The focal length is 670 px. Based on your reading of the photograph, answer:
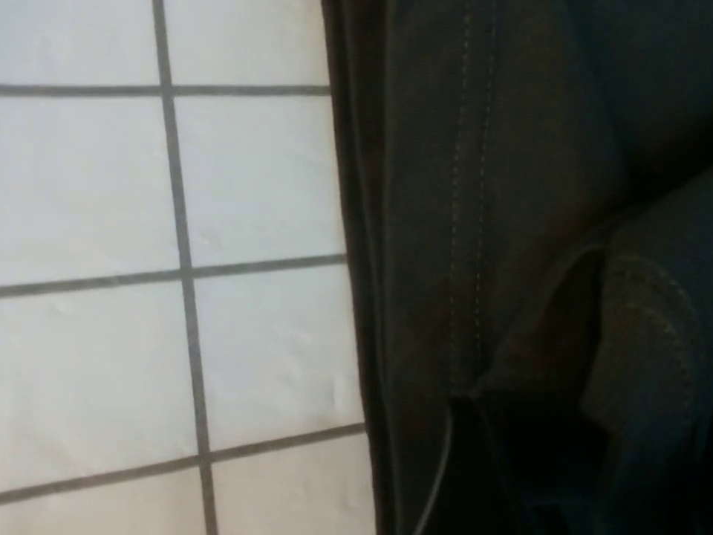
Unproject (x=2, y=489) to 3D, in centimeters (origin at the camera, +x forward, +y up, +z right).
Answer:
(12.6, -4.2, -6.6)

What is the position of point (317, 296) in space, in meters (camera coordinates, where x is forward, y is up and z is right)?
(0.148, -0.007, -0.009)

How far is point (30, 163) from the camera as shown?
13.0 centimetres

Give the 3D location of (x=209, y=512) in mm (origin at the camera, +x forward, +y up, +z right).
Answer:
(138, -51, -30)

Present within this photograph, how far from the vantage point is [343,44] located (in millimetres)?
149

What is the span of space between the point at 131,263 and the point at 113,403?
0.028 metres

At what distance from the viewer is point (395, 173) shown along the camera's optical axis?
0.478 feet

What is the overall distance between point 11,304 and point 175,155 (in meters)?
0.043

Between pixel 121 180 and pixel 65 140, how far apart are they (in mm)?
12

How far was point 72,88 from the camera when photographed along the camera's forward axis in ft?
0.436

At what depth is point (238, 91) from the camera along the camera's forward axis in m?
0.144

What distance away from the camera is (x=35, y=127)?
13.1 cm

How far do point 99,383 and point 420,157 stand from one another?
0.265ft

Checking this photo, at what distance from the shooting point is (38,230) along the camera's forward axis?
0.426 ft

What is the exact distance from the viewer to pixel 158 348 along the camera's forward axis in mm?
136

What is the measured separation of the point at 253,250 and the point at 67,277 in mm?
37

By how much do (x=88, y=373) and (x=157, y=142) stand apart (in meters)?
0.048

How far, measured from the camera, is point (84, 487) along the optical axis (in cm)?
13.1
